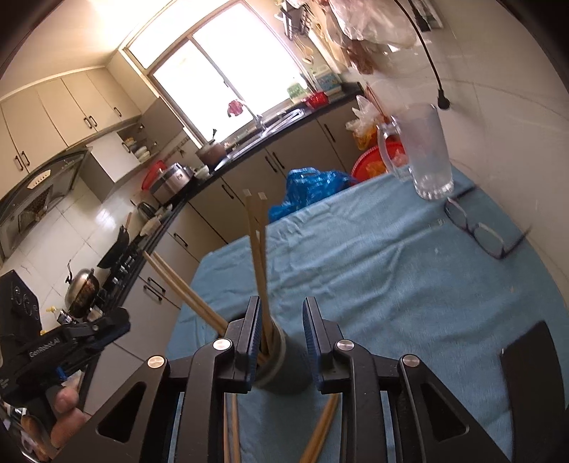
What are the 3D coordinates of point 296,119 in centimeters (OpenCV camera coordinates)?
(10.0, -77.4, 117.9)

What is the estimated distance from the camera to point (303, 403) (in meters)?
0.211

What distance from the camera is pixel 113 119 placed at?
1.182 metres

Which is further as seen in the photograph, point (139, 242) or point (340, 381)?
point (139, 242)

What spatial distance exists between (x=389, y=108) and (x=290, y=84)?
103.5 cm

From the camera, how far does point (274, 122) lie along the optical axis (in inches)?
60.59

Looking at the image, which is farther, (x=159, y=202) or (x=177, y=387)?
(x=159, y=202)

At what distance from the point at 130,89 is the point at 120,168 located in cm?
94.0

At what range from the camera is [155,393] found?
5.1 centimetres

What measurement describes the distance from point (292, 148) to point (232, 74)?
3.305ft

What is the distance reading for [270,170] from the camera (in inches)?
53.61

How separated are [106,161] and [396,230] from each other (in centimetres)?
181.9

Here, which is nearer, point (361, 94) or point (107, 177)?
point (361, 94)

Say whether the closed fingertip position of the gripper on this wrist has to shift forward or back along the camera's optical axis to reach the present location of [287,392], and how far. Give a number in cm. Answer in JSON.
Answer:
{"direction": "forward", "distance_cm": 8.4}

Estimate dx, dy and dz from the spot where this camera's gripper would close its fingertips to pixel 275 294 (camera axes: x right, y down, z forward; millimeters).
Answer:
(-10, 46, 243)

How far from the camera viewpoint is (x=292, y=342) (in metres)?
0.218

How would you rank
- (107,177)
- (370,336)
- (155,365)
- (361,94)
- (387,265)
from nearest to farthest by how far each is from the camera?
(155,365) < (370,336) < (387,265) < (361,94) < (107,177)

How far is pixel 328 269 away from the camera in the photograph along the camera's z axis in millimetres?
343

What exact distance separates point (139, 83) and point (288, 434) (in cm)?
246.8

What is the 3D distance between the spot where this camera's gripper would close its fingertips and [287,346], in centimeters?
9.4

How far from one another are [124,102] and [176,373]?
2331 mm

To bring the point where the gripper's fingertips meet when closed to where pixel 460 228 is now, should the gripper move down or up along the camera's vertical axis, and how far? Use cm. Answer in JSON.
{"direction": "up", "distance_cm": 6.3}

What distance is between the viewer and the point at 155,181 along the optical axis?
4.628 ft

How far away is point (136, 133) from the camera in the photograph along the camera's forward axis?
1590 millimetres

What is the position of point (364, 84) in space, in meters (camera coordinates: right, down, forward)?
(0.453, -0.867, 0.875)

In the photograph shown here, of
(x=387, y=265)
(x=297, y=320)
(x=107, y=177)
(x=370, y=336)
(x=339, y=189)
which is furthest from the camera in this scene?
(x=107, y=177)

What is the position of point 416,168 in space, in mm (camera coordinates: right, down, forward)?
(230, -130, 300)
